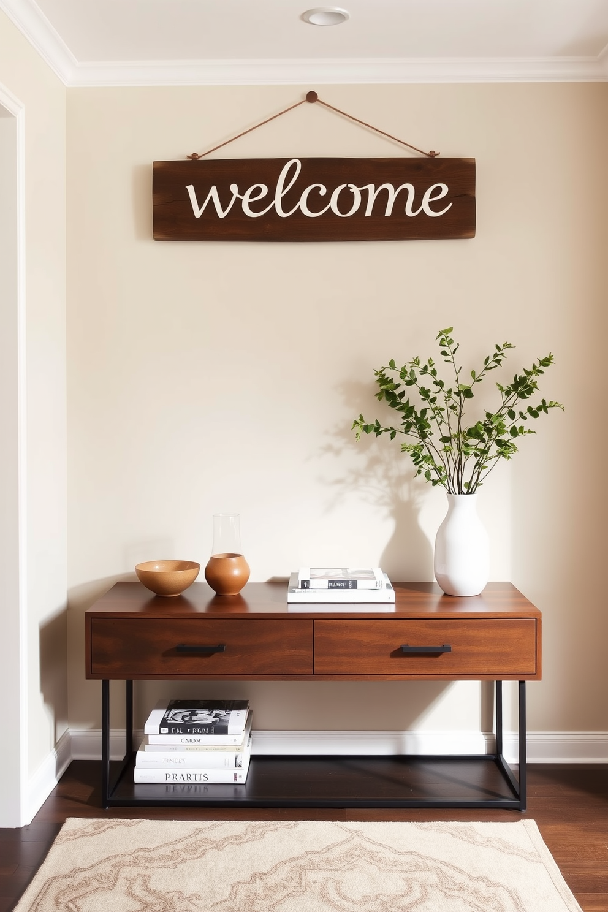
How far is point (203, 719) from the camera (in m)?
2.580
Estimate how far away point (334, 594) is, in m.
2.482
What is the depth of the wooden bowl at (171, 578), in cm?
252.3
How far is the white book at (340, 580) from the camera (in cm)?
249.8
